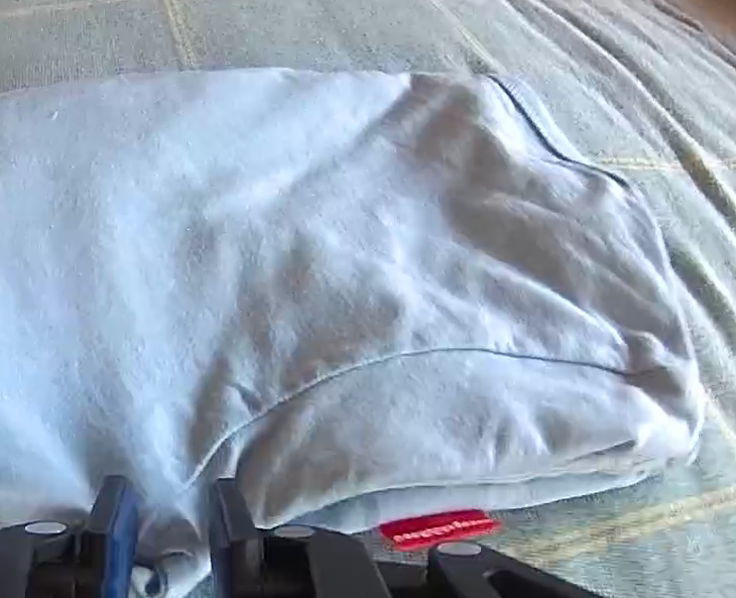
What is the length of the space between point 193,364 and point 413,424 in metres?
0.060

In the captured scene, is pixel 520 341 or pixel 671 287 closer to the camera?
pixel 520 341

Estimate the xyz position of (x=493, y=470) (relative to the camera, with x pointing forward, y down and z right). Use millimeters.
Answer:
(186, 42, 33)

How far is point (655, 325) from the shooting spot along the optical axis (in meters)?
0.230

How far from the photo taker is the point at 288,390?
0.636 feet

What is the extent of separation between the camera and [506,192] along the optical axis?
26.9 centimetres

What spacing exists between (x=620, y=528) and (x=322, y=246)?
125 millimetres

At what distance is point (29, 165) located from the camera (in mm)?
222

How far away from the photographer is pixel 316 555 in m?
0.092

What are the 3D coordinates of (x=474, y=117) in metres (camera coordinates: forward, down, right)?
(0.290, -0.070, 0.044)

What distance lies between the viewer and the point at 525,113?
304 mm

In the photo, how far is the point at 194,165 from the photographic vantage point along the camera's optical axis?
244 mm

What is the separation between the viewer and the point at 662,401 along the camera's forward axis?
0.209m

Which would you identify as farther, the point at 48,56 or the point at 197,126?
the point at 48,56

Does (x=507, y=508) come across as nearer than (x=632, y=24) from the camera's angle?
Yes

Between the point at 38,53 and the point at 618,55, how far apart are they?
0.326 meters

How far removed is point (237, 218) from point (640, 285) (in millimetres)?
135

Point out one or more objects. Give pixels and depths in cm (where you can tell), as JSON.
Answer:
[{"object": "light blue T-shirt", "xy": [203, 258], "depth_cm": 22.0}, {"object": "small red label", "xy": [435, 528]}]
